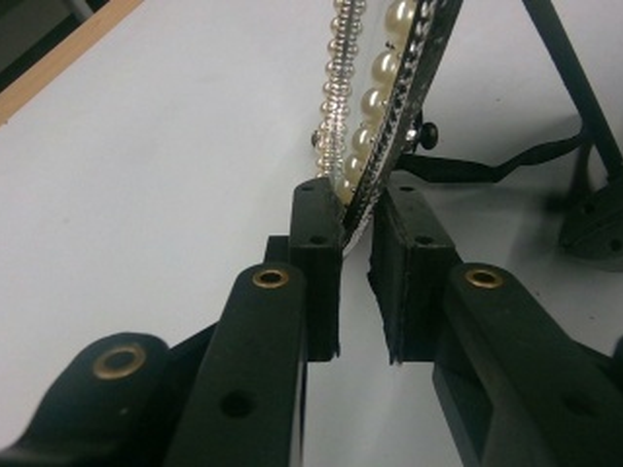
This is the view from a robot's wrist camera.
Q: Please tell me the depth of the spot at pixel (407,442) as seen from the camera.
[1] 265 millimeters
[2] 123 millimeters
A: 2
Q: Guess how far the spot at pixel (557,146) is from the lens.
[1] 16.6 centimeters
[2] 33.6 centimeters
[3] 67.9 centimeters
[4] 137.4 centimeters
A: 1
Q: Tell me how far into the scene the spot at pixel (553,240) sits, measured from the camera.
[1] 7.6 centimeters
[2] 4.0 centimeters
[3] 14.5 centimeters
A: 3
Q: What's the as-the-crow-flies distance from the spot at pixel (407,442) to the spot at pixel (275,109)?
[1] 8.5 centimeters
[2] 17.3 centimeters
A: 2
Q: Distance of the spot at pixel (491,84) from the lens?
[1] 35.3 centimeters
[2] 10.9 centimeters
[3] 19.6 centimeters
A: 3
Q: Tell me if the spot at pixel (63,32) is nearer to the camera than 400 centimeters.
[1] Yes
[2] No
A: 1
